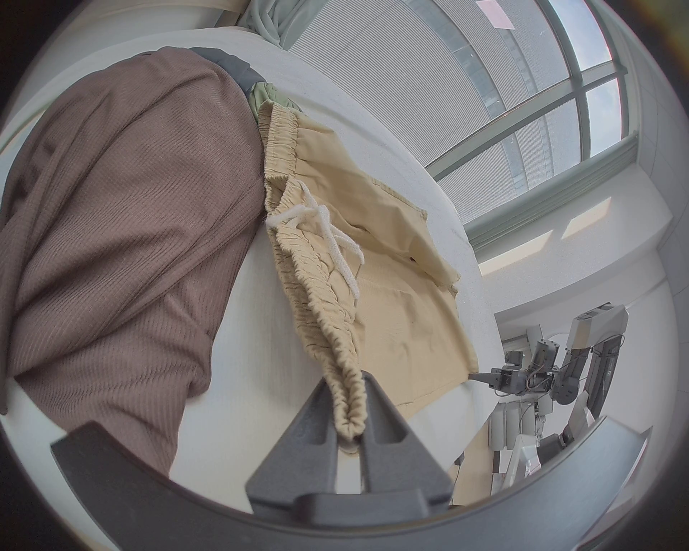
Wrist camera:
* **estimated 3D distance, the point at (206, 146) to the point at (209, 321):** 5in
* **the point at (254, 428) depth estimate:** 4in
* **depth to the point at (202, 217):** 4in
* **camera-nearest of the point at (314, 247) and the point at (330, 180):** the point at (314, 247)
* **range to the point at (209, 321):** 4in
* **the point at (321, 136) depth value:** 6in
* **the point at (202, 217)–the point at (314, 247) distance:** 3in
* **the point at (206, 146) depth:** 4in
